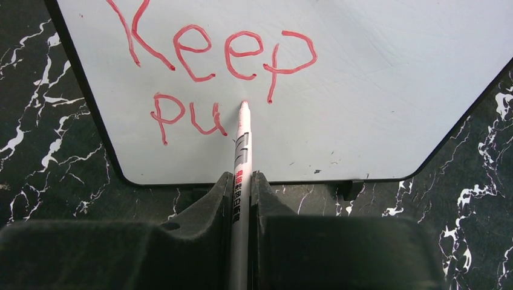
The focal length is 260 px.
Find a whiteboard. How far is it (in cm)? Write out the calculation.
Position in the image: (372, 70)
Edge pixels: (92, 92), (481, 92)
Size in pixels = 481 - 92 = 389 px
Physical size ~ 28.5 cm
Depth = focal length * physical size / size in pixels = 260 * 28.5 / 389 = 19.0 cm
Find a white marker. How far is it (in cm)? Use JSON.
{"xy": [242, 170], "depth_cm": 14.1}
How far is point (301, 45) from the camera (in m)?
0.16
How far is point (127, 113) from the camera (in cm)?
18.2
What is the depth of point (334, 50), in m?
0.17
